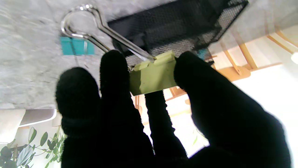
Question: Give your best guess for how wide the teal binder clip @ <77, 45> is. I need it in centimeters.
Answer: 2.9 cm.

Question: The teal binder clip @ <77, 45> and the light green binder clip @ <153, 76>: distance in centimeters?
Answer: 16.4 cm.

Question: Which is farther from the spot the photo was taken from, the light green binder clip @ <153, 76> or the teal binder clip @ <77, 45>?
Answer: The teal binder clip.

